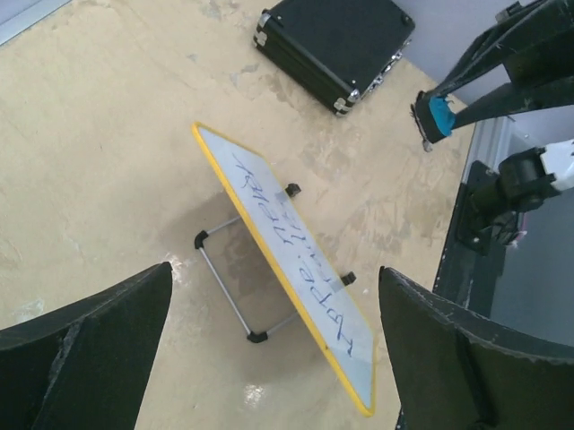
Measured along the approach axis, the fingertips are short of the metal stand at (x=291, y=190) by 28 cm.
